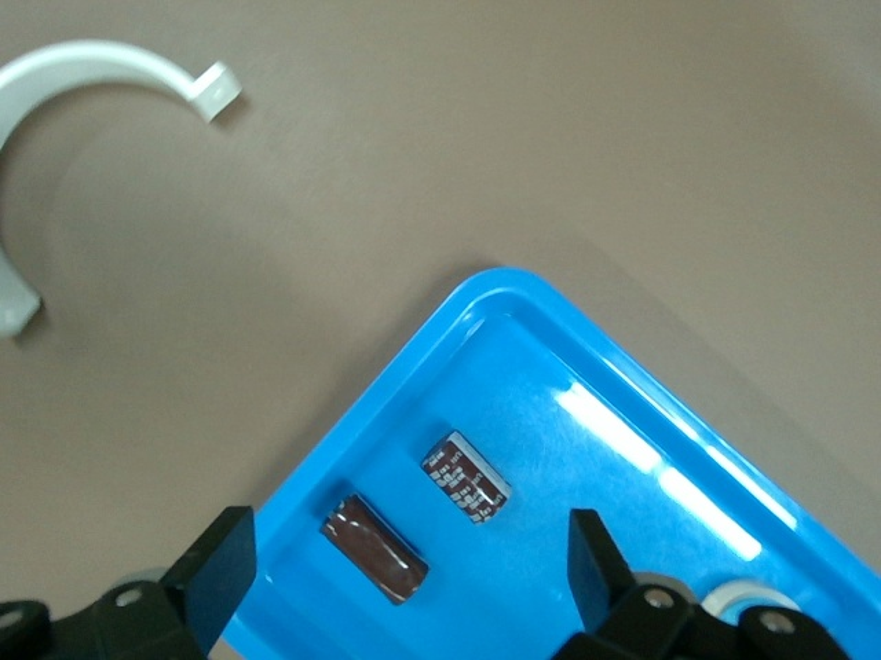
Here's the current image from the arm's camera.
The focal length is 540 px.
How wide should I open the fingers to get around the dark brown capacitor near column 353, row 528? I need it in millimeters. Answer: 25 millimeters
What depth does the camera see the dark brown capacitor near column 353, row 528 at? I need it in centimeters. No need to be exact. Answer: 29 centimeters
